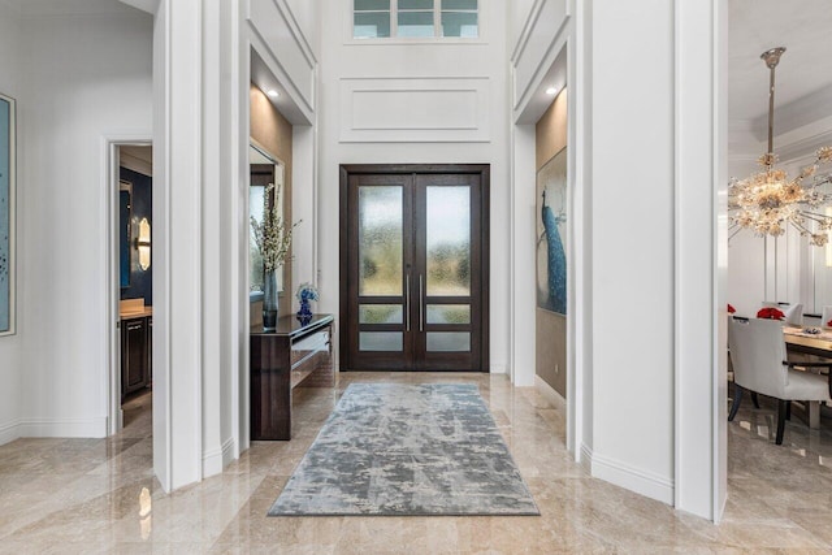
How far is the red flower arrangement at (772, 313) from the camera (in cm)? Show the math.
Endpoints: (756, 312), (784, 315)
Real span ~ 26.6 cm
Span in the image = sqrt((784 - 756)**2 + (315 - 312)**2) = 28 px
Focal length ~ 490 px
Depth = focal length * real span / span in the image = 490 * 26.6 / 28 = 465.5 cm
